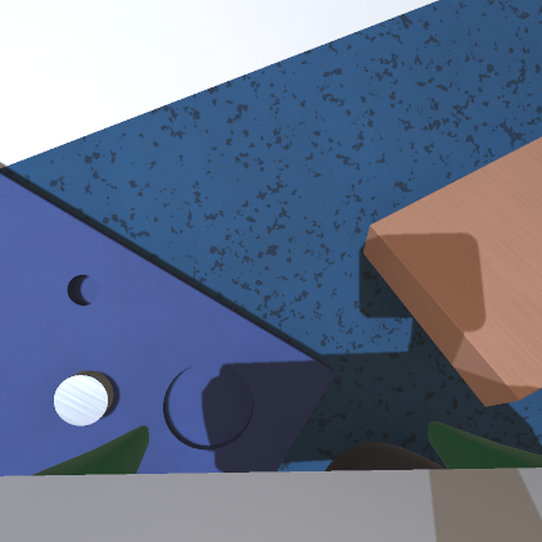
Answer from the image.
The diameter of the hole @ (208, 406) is 43 millimetres.
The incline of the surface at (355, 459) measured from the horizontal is 74°.
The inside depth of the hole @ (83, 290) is 7 millimetres.
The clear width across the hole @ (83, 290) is 14 millimetres.
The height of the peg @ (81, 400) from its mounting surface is 7 millimetres.
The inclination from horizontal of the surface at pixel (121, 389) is 0°.
